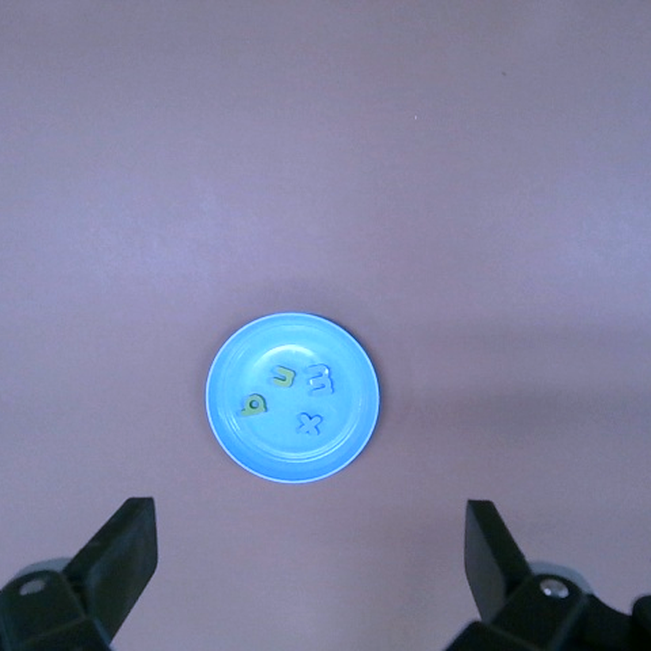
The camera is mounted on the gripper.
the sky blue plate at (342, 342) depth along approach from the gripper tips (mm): 448
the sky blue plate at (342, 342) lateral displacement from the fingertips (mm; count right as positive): 8
